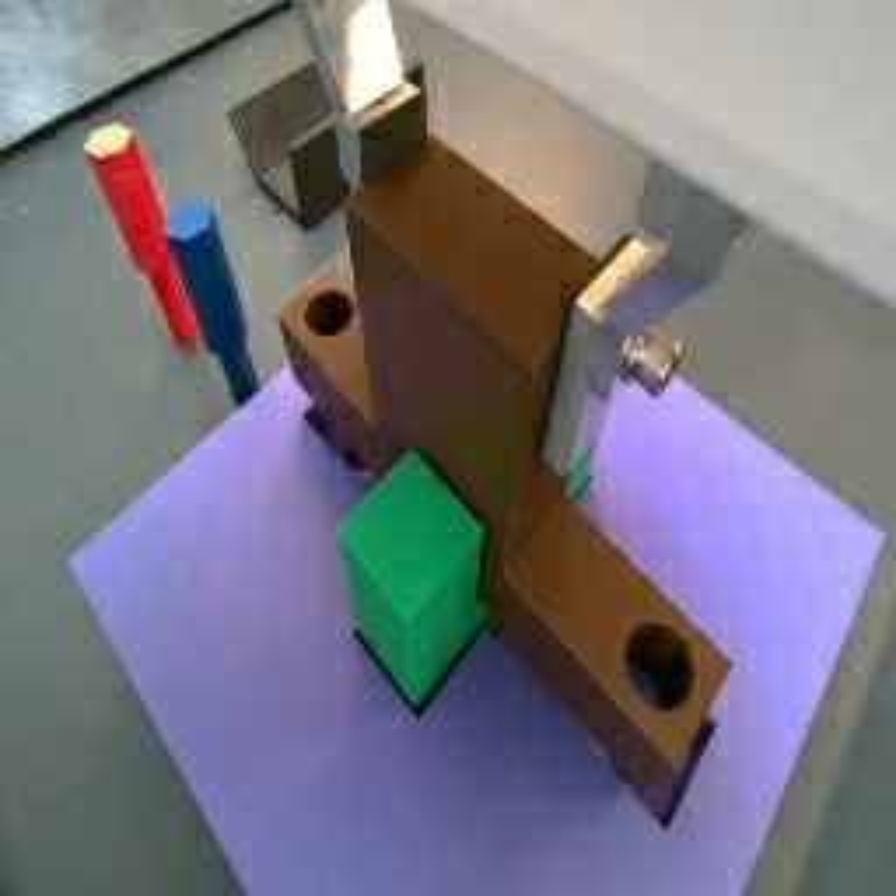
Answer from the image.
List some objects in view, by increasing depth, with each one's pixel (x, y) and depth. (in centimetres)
green block: [411, 547]; 15.3 cm
purple square board: [222, 593]; 20.7 cm
green block: [579, 477]; 21.2 cm
blue peg: [190, 232]; 23.1 cm
red peg: [120, 166]; 26.4 cm
black metal bracket: [285, 131]; 41.7 cm

